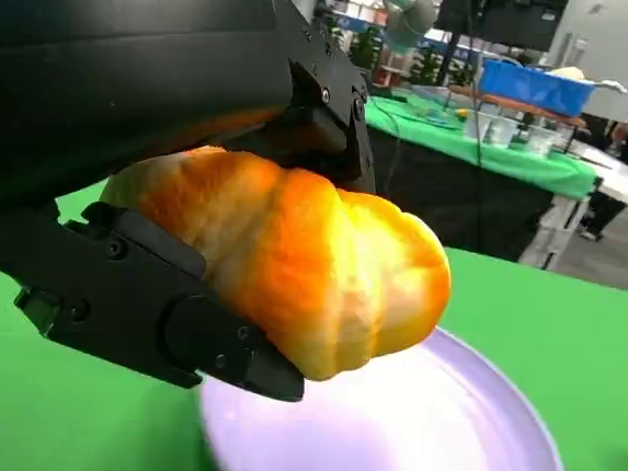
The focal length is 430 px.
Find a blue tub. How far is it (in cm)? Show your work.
Pixel: (531, 85)
Opposite edges: (481, 75), (586, 102)
Apparent span = sqrt((586 - 481)^2 + (102 - 75)^2) = 108 px
Physical span ≈ 24.0 cm
Depth = focal length * physical span / apparent span = 430 * 24.0 / 108 = 95.6 cm
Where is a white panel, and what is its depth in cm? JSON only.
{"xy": [607, 46], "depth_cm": 129.6}
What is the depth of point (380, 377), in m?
0.289
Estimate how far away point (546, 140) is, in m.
0.980
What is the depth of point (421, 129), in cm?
93.2
